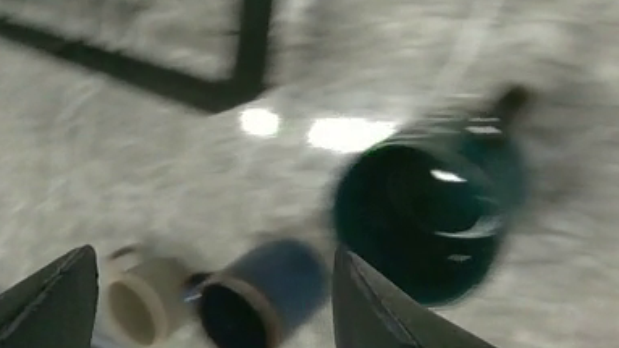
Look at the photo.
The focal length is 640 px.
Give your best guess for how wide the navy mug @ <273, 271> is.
Around 2.3 in across.

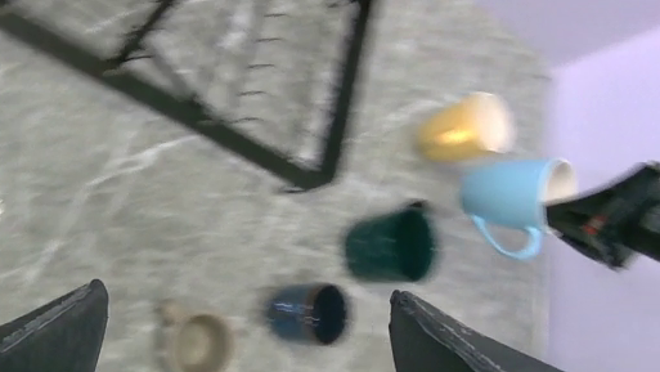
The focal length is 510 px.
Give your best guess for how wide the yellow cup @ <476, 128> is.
Around 2.9 in across.

